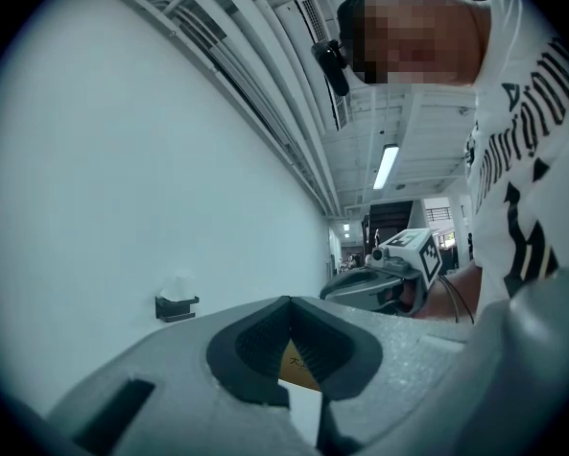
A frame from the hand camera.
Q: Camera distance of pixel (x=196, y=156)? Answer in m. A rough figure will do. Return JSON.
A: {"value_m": 0.7}
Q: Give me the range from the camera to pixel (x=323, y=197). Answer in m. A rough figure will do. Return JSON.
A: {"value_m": 3.1}
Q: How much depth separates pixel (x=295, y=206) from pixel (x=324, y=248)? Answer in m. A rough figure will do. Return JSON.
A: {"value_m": 1.9}
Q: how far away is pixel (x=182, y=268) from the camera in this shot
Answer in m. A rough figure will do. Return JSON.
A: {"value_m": 0.6}
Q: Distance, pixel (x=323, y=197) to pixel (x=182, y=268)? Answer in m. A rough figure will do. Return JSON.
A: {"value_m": 2.9}
